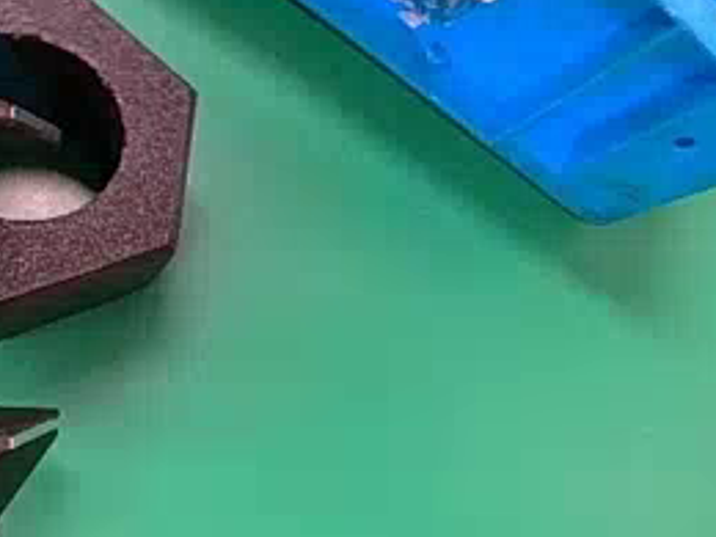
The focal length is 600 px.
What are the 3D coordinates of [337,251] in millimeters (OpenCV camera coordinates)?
(-9, -7, 241)

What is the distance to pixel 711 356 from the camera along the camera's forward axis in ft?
1.09

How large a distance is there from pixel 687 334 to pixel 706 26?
0.591 ft

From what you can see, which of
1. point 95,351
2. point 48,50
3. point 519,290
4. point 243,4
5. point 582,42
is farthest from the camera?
point 519,290

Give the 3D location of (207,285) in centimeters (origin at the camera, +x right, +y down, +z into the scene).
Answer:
(-5.5, 0.6, 21.3)

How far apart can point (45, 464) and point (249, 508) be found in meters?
0.07

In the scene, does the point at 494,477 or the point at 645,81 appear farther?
the point at 494,477

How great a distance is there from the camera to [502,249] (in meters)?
0.28

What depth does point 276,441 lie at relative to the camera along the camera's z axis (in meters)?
0.21

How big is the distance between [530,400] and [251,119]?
17.1 centimetres

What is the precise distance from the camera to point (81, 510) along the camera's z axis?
0.584ft

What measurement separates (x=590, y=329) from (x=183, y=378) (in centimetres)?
19.6

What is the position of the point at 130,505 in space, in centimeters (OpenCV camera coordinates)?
(-7.3, 7.6, 18.5)

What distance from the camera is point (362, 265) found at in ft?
0.80

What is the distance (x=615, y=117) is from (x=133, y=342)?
0.20m

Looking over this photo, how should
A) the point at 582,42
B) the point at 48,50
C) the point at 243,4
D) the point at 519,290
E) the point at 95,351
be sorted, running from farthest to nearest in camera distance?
the point at 519,290, the point at 243,4, the point at 582,42, the point at 95,351, the point at 48,50

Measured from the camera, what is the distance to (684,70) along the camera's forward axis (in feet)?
0.72

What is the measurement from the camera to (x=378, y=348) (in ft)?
0.79

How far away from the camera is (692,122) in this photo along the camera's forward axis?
0.743ft

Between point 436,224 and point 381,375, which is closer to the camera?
point 381,375

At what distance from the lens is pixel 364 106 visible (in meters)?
0.26

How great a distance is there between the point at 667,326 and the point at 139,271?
27.6cm

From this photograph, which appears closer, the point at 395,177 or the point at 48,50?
the point at 48,50
